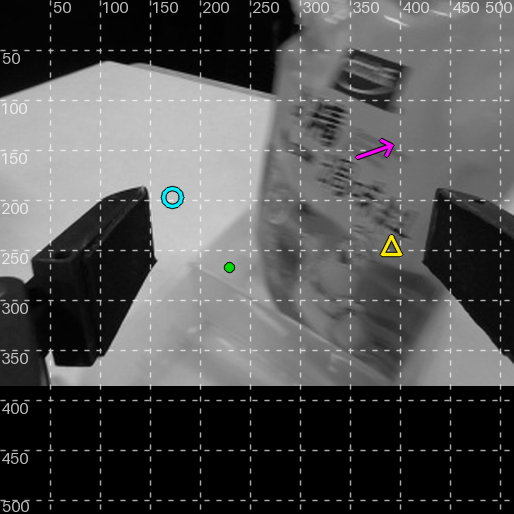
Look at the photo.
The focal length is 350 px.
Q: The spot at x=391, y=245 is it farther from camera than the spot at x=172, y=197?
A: no
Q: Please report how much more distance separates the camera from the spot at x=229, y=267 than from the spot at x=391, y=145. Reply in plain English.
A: 111 mm behind.
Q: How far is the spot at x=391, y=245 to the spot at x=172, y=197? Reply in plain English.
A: Estimated: 254 mm.
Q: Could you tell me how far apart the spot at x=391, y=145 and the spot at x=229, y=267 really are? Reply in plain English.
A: Roughly 155 mm.
